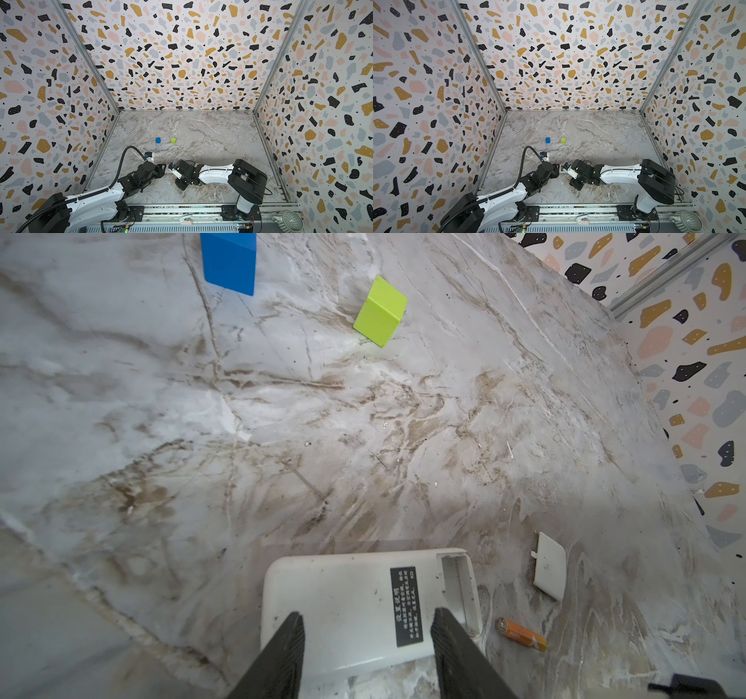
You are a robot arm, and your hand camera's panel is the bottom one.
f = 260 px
my fingertips and the loose cover at [549, 572], less than 50 cm apart? Yes or no?

yes

Is the remote at [343, 596] beyond where the jaws end up after a 6 cm advance along their pointing direction? Yes or no?

no

Lateral offset, tool tip to the remote at [343, 596]? Measure in centimetres. Use signs: + is right.

-1

